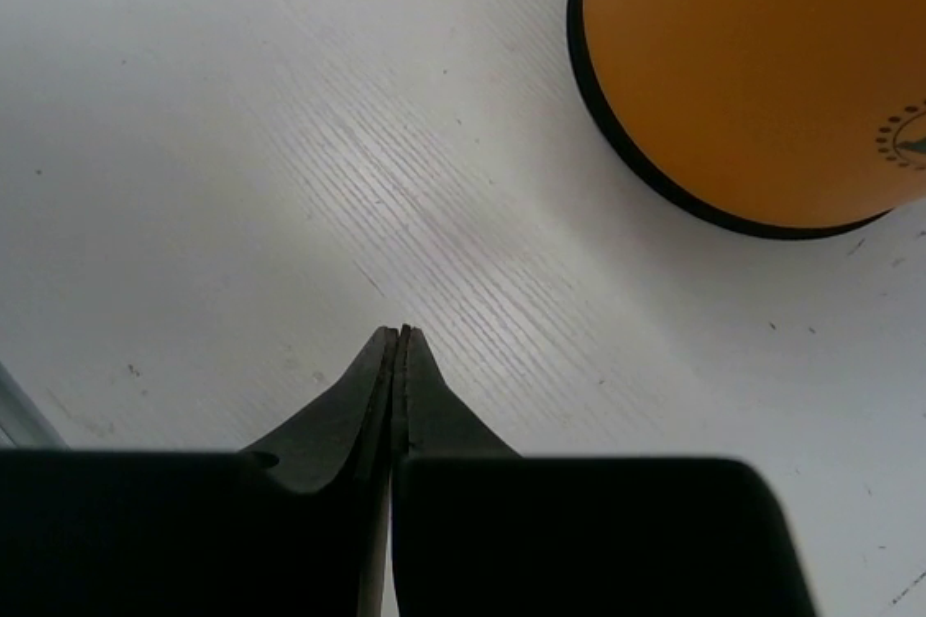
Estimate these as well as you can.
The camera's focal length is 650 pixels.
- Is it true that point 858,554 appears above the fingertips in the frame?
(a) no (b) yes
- a
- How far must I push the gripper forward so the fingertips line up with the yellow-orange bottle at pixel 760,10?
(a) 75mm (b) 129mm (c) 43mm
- b
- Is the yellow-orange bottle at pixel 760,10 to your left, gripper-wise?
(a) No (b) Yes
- a
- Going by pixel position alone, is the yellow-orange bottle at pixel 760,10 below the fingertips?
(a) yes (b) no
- b
